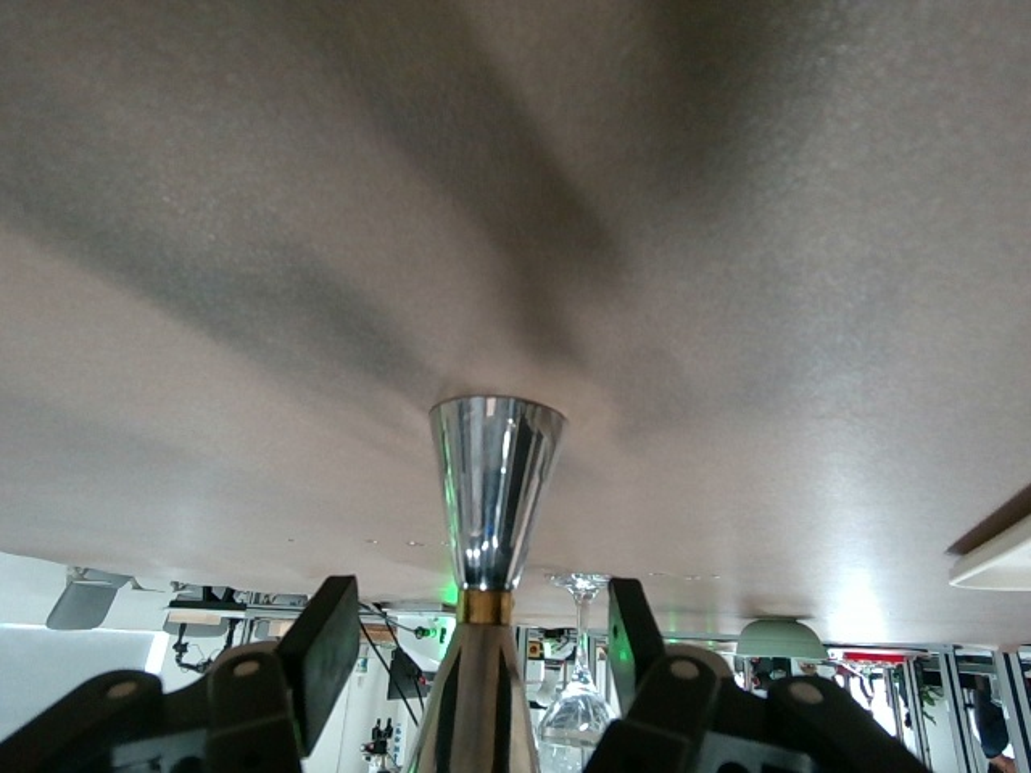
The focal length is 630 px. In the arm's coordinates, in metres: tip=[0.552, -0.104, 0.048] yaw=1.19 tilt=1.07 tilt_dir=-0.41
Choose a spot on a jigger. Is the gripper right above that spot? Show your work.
Jigger: at (493, 482)
Where the gripper would land: (493, 428)
Offset right in the picture ≈ 0.002 m
Offset up in the picture ≈ 0.014 m (measured in the arm's xy plane; from this camera angle, the point appears below the landing spot)
Picture right, in the arm's axes = (cos(yaw), sin(yaw)) = (cos(1.19), sin(1.19)) = (0.372, 0.928)
Picture up, in the arm's axes = (-sin(yaw), cos(yaw)) = (-0.928, 0.372)
Move = offset right × picture right + offset up × picture up = 0.002 × (0.372, 0.928) + 0.014 × (-0.928, 0.372) = (-0.012, 0.007) m
Goal = tip + move = (0.552, -0.104) + (-0.012, 0.007) = (0.540, -0.097) m
Distance to move = √((-0.012)² + 0.007²) = 0.014 m
Lined up (within 0.02 m)? 0.014 < 0.02, so yes
